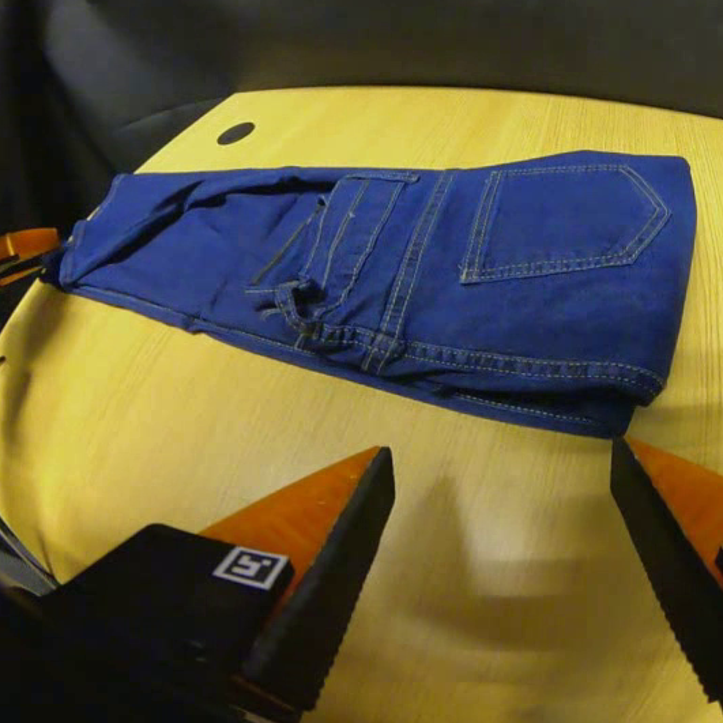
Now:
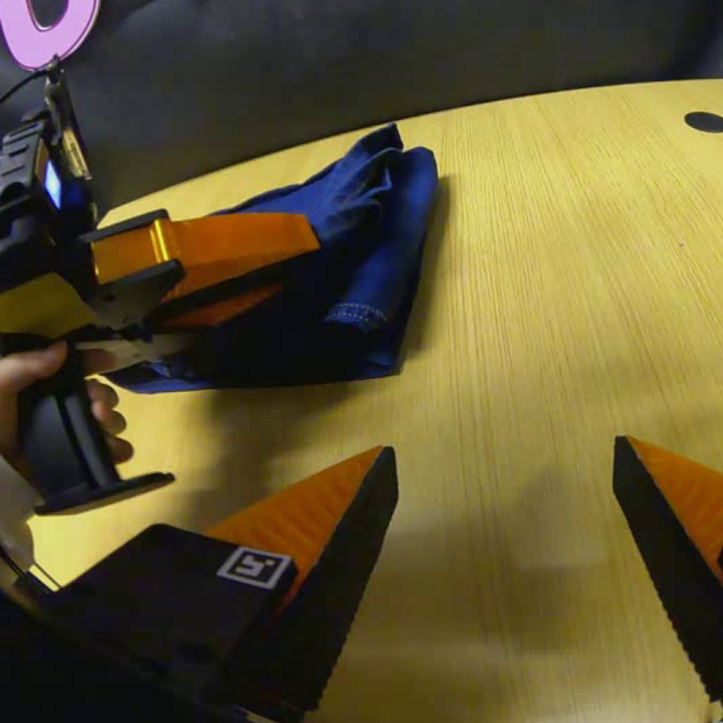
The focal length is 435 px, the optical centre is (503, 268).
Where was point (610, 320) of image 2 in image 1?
out of view
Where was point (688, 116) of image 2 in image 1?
out of view
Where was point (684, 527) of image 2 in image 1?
on the gripper
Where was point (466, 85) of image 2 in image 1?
[710, 93]
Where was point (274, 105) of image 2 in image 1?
[487, 39]
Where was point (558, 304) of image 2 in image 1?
out of view
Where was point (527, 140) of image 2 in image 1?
out of view
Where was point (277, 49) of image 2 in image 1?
out of view
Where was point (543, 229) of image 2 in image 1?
out of view
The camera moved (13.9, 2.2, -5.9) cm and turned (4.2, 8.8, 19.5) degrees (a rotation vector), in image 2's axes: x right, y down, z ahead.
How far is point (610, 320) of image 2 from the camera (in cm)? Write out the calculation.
In image 1: out of view, so can't triangulate
Depth: about 28.5 cm
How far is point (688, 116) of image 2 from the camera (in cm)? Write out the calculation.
In image 1: out of view, so can't triangulate
Depth: about 46.8 cm
